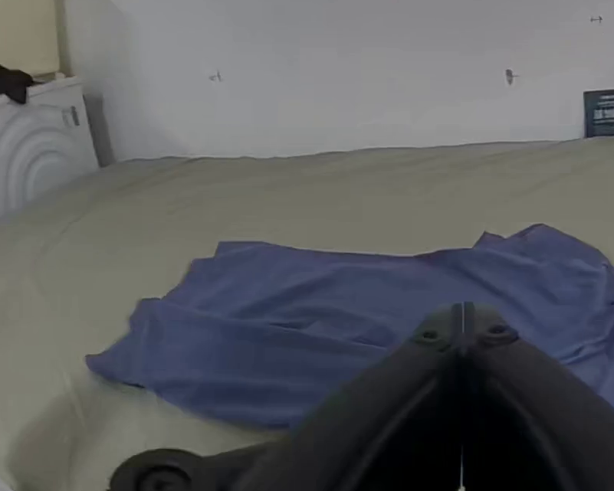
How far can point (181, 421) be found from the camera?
17.77 inches

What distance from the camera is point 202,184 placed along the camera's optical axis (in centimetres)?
118.8

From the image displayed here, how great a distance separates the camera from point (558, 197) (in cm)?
69.0

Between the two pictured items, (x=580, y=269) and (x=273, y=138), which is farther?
(x=273, y=138)

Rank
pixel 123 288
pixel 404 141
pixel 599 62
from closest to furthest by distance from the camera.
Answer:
pixel 123 288 < pixel 599 62 < pixel 404 141

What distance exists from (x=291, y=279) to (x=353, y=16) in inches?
35.07

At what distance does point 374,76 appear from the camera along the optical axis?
4.014 feet

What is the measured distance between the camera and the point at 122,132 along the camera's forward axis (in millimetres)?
1738

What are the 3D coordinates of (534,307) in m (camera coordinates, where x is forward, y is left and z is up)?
(0.464, -0.257, -0.084)

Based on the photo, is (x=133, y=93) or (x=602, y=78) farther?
(x=133, y=93)

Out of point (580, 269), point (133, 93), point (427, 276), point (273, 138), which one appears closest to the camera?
point (580, 269)

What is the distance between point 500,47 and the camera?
1.04 m

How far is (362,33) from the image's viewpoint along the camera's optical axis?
1.18 meters

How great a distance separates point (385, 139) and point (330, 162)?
230 mm

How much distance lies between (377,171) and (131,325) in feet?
2.20

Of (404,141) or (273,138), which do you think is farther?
(273,138)

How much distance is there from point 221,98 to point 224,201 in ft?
1.93

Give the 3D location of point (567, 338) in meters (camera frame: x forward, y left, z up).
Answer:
(0.408, -0.265, -0.115)

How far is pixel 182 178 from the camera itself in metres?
1.27

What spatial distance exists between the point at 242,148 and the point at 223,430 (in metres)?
1.21

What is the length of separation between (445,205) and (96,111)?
5.293 ft

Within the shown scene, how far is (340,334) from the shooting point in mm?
522

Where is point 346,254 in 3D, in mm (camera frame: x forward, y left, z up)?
(697, -62, -14)
